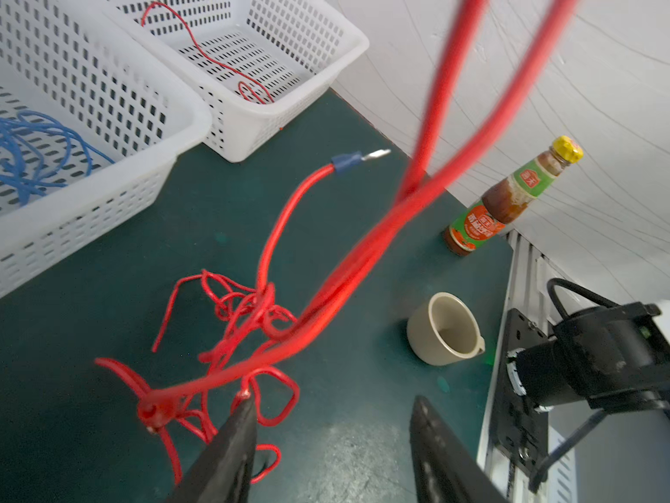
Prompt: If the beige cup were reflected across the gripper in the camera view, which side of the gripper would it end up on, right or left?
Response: left

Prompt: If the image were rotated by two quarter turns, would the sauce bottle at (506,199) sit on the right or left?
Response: left

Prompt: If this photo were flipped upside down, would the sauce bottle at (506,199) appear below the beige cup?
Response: yes

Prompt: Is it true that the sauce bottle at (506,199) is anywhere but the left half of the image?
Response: yes

